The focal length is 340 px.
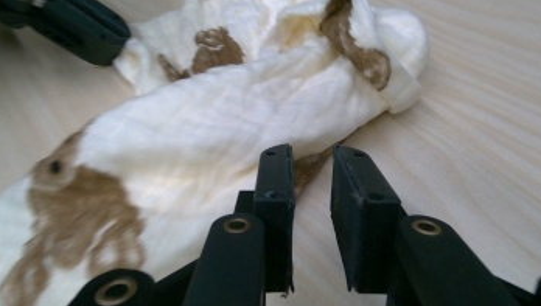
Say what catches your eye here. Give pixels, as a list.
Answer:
- cloth (237, 117)

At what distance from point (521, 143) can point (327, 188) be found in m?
0.088

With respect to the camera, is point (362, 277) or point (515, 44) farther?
point (515, 44)

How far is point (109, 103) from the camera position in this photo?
0.187 metres

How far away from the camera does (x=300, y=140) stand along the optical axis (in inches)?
5.18

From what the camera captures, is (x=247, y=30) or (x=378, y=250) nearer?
(x=378, y=250)

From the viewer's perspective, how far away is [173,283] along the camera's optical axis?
0.201ft

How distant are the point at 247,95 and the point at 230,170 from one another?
3.1 cm

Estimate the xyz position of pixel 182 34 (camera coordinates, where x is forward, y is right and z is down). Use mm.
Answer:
(201, -52, -70)

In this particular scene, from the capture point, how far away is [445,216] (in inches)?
5.27

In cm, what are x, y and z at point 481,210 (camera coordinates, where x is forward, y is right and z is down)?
(13.3, 8.4, 2.3)

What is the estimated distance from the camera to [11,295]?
9.9 cm

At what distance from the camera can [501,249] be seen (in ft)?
0.410

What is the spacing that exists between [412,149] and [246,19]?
12.0cm

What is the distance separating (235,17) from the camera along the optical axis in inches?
7.87

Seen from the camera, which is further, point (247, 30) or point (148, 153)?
point (247, 30)

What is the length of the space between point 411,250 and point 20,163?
0.191 m

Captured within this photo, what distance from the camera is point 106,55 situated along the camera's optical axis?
0.189 meters
